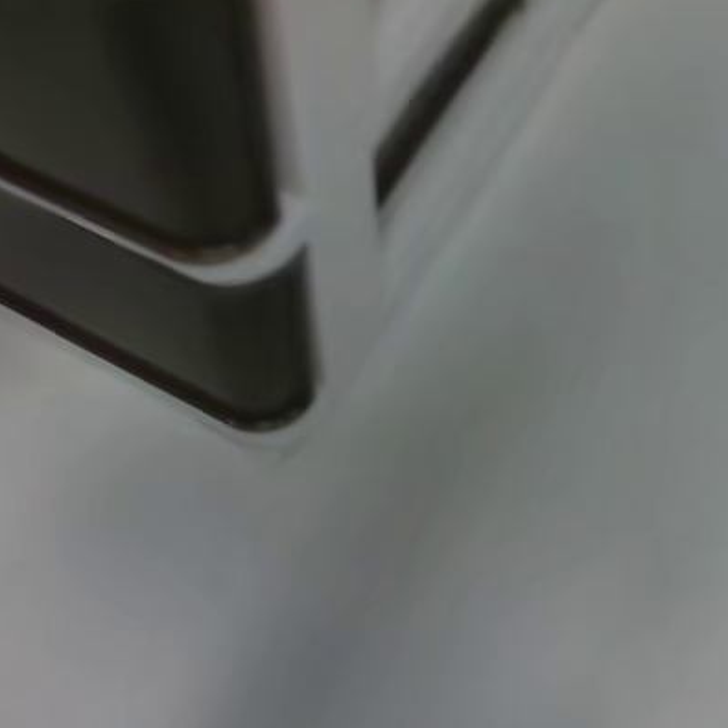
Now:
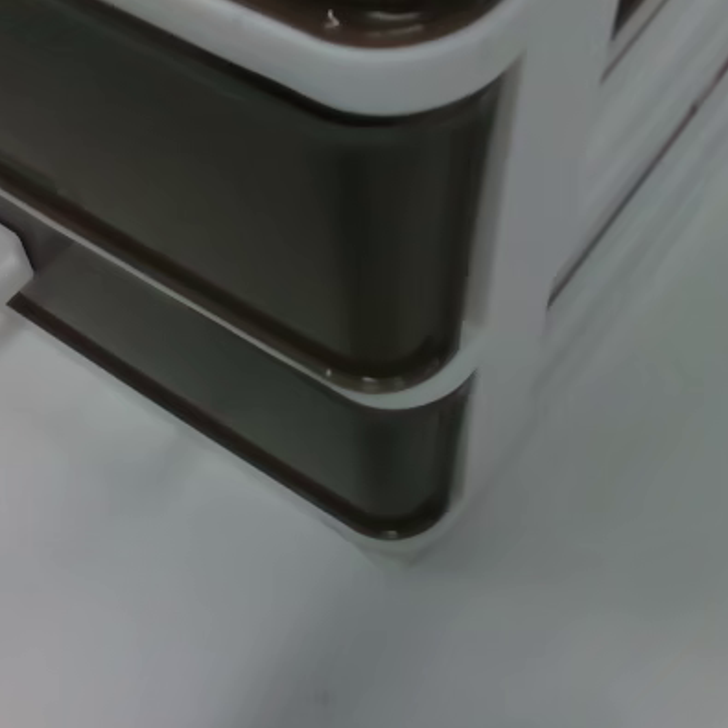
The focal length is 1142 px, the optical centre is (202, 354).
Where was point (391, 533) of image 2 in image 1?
[263, 425]
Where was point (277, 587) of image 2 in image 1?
[158, 487]
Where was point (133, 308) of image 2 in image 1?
out of view
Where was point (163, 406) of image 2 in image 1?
[39, 325]
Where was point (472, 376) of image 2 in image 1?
[303, 250]
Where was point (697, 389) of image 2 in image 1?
[540, 274]
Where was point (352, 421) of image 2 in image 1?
[198, 303]
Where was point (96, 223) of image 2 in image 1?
out of view
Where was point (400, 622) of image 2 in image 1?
[276, 509]
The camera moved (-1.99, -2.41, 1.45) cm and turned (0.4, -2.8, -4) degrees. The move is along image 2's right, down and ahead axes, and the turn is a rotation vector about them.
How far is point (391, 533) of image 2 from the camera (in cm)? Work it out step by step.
In image 1: (263, 425)
Lens distortion: small
With the camera's turn undone = (263, 425) rotated by (-0.4, 2.8, 4) degrees = (314, 439)
Shift in y = 439 - 533 = -94 px
Pixels from centre = 439 - 354 = 85 px
Depth = (focal length * move down - pixels from centre * move ahead) / shift = (1142 * (-2.41) - 85 * 1.45) / (-94) = (-2752.22 - 123.25) / (-94) = -2875.47 / (-94) = 30.6 cm
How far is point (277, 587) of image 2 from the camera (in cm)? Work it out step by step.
In image 1: (158, 487)
Lens distortion: small
With the camera's turn undone = (158, 487) rotated by (-0.4, 2.8, 4) degrees = (204, 494)
Shift in y = 494 - 587 = -93 px
Pixels from centre = 494 - 354 = 140 px
Depth = (focal length * move down - pixels from centre * move ahead) / shift = (1142 * (-2.41) - 140 * 1.45) / (-93) = (-2752.22 - 203) / (-93) = -2955.22 / (-93) = 31.8 cm
